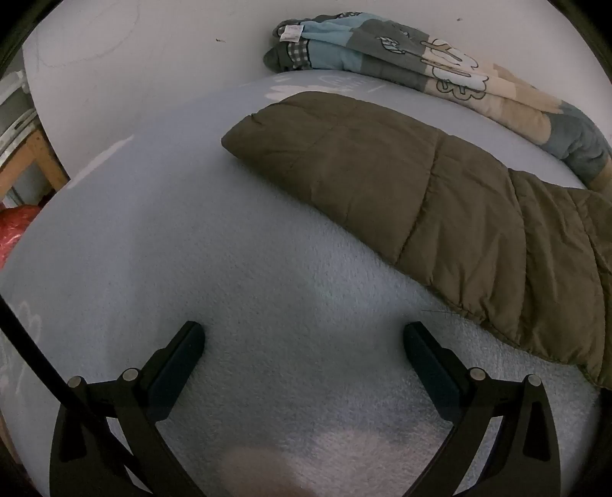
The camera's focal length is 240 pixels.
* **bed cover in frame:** YES
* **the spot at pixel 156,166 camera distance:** 19 cm
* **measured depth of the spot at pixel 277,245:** 13 cm
